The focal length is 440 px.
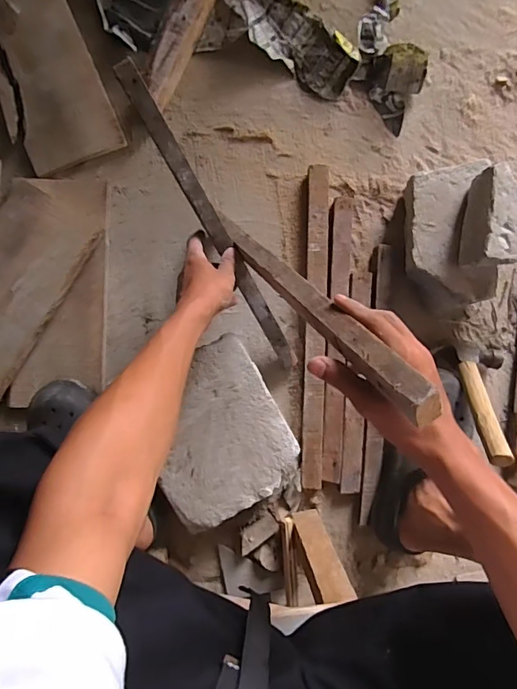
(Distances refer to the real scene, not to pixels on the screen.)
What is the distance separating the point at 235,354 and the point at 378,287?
24.8 centimetres

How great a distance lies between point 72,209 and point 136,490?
52.3 centimetres

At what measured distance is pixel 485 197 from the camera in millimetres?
584

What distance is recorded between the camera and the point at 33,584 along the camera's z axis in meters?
0.22

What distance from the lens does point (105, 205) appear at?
2.289 feet

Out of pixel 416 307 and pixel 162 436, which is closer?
pixel 162 436

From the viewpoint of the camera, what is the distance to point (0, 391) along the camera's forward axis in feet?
2.12

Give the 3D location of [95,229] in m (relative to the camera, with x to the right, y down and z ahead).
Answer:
(-0.253, -0.178, 0.686)

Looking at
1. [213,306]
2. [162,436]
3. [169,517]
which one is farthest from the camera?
[169,517]

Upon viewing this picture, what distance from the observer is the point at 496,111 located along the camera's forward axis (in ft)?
2.37

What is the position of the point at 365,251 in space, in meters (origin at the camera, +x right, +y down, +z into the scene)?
(0.173, -0.150, 0.712)

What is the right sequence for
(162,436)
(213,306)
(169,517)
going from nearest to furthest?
(162,436) < (213,306) < (169,517)

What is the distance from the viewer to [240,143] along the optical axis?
714 millimetres

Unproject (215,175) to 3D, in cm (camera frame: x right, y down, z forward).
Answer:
(-7.0, -27.2, 71.0)

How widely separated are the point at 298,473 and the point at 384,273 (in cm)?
33.6

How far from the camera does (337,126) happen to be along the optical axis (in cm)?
71.6

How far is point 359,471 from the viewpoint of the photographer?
0.68 m

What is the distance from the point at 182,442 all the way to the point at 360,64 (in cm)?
64.9

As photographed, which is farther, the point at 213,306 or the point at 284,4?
the point at 284,4

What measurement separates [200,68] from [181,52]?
0.137 feet

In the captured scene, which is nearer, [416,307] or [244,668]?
[244,668]

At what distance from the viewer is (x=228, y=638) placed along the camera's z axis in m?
0.40

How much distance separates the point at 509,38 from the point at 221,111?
486 mm
